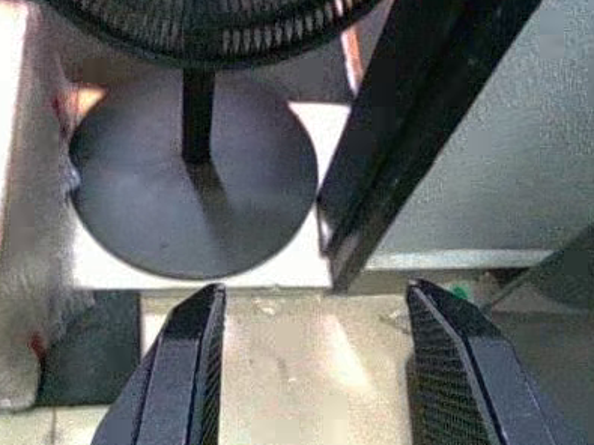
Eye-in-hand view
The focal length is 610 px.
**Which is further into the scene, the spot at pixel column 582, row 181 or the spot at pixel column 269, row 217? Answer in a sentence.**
I think the spot at pixel column 269, row 217.

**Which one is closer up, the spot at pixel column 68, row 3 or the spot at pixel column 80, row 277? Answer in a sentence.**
The spot at pixel column 68, row 3 is nearer the lens.

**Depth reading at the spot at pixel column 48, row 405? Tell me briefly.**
Close to 703 mm.

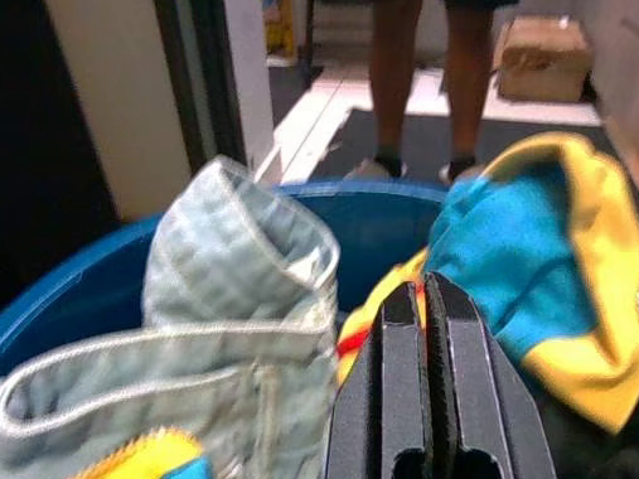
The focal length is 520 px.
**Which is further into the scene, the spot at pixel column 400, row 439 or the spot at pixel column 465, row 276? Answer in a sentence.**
I think the spot at pixel column 465, row 276.

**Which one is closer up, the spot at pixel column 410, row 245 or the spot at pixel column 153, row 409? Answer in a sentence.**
The spot at pixel column 153, row 409 is nearer the lens.

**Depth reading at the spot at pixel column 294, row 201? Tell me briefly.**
Close to 341 mm.

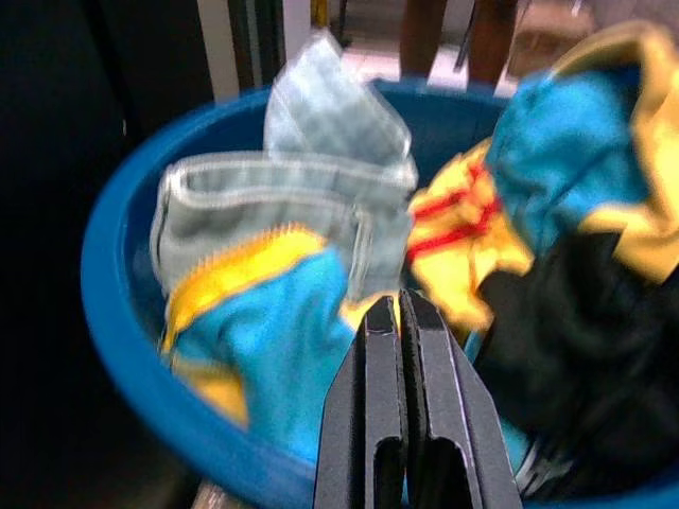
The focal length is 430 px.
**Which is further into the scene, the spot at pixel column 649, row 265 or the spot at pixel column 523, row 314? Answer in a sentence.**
I think the spot at pixel column 649, row 265.

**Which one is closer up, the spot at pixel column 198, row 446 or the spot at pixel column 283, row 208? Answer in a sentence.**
The spot at pixel column 198, row 446 is nearer the lens.

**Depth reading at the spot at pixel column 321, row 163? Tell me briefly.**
Close to 225 mm.

